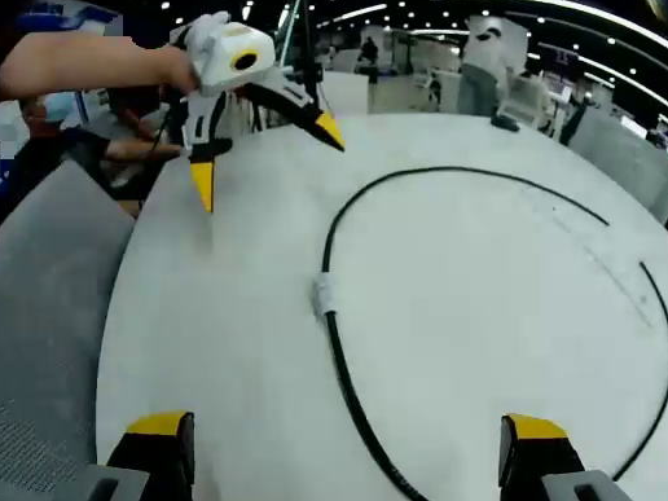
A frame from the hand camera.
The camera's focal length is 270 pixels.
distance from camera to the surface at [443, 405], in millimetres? about 152 mm
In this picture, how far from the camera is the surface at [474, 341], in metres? about 0.188 m
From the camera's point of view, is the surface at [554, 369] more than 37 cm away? no
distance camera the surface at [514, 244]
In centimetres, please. about 28.0 cm
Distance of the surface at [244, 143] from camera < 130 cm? yes
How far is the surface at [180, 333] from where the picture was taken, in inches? about 7.8 in
